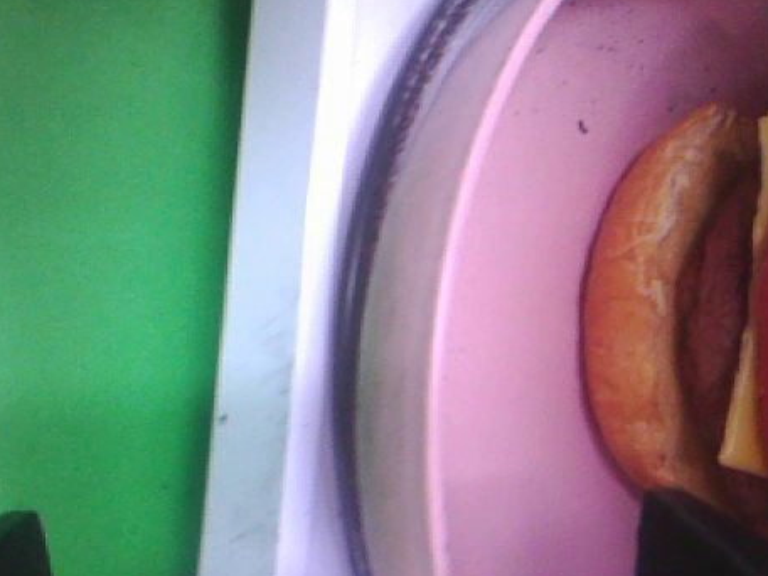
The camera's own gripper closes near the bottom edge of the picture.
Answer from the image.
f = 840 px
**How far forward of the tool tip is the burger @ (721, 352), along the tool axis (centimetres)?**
6.8

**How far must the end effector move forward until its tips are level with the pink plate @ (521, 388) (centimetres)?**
7.4

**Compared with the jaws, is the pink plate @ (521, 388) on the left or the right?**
right

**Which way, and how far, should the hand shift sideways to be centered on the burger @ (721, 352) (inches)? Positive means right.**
+3.4

